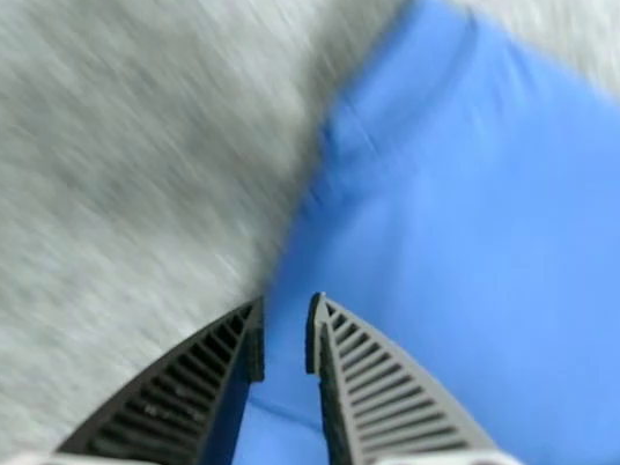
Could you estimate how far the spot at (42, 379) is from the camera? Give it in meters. about 0.151 m
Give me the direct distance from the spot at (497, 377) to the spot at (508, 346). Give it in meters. about 0.011 m
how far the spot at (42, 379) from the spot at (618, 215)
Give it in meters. about 0.192 m
